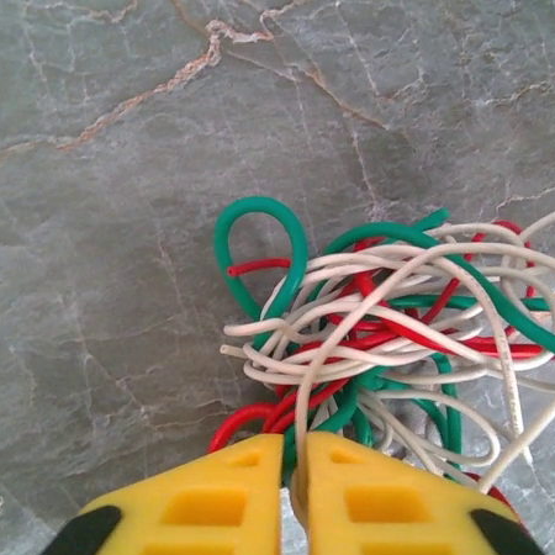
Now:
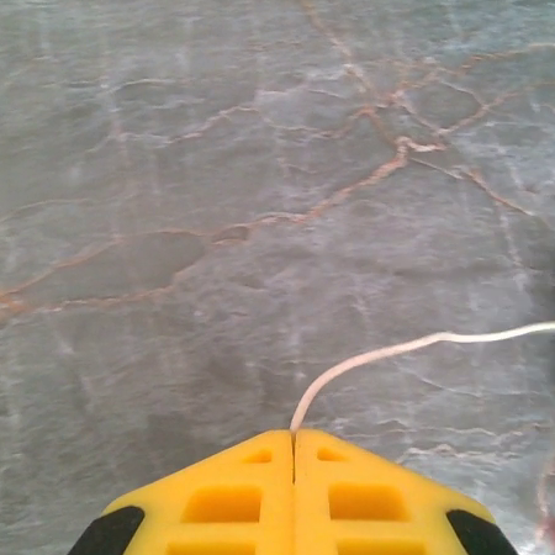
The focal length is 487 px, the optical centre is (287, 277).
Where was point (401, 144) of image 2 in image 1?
[213, 32]
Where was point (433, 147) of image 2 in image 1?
[258, 36]
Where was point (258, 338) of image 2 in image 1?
[21, 313]
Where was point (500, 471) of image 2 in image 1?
hidden
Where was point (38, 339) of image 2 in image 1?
out of view
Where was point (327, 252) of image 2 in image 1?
[112, 189]
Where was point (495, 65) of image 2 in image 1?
out of view
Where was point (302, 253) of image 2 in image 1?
[76, 192]
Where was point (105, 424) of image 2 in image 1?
out of view
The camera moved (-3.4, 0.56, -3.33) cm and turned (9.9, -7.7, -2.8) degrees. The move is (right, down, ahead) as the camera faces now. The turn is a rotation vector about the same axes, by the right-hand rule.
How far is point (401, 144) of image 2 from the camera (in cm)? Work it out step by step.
Same point in image 1: (213, 32)
Lens distortion: small
Corrected for the turn = (213, 32) rotated by (-9.9, 7.7, 2.8) degrees = (291, 130)
Disparity in x = 291 − 401 = -110 px
Pixels from centre = 291 − 287 = 4 px
Depth = (focal length × move right − pixels from centre × move ahead) / disparity = (487 × (-3.4) − 4 × (-3.33)) / (-110) = (-1655.8 − (-13.32)) / (-110) = -1642.48 / (-110) = 14.9 cm
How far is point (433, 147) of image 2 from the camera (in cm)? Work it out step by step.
Same point in image 1: (258, 36)
Lens distortion: small
Corrected for the turn = (258, 36) rotated by (-9.9, 7.7, 2.8) degrees = (333, 134)
Disparity in x = 333 − 433 = -100 px
Pixels from centre = 333 − 287 = 46 px
Depth = (focal length × move right − pixels from centre × move ahead) / disparity = (487 × (-3.4) − 46 × (-3.33)) / (-100) = (-1655.8 − (-153.18)) / (-100) = -1502.62 / (-100) = 15.0 cm
